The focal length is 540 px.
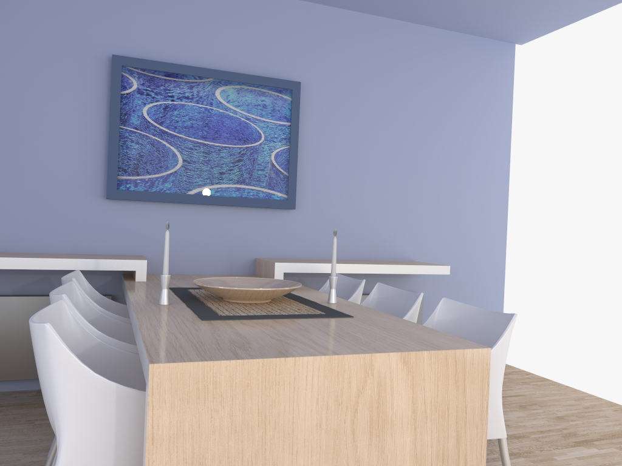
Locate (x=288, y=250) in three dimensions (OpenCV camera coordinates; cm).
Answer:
(-16, 13, 387)

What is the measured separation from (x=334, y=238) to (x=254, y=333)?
2.94 feet

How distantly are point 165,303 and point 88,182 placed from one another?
5.05 ft

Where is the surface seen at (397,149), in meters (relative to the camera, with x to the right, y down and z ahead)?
(0.67, -0.65, 4.17)

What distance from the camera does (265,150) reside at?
3.72m

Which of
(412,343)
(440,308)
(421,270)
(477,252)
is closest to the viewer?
(412,343)

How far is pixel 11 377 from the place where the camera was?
3.19 metres

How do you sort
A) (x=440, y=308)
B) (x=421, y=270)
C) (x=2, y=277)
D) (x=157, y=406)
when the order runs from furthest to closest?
(x=421, y=270), (x=2, y=277), (x=440, y=308), (x=157, y=406)

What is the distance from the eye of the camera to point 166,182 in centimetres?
349

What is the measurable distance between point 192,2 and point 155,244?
164 centimetres

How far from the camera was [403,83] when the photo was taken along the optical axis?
4.17 metres

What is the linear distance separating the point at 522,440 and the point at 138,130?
9.42ft

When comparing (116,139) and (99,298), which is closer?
(99,298)

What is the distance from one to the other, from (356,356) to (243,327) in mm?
472

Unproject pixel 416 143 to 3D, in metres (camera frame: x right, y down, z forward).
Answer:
(0.83, -0.70, 4.23)

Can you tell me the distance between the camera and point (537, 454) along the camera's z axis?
8.66 ft

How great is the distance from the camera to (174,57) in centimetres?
356

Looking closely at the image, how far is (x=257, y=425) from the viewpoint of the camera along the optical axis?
1.39 metres

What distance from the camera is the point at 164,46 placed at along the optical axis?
353 cm

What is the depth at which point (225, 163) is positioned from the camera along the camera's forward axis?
3.63 metres

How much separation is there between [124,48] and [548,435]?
11.2 feet

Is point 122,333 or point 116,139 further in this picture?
point 116,139

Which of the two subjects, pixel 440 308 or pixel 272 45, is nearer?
pixel 440 308
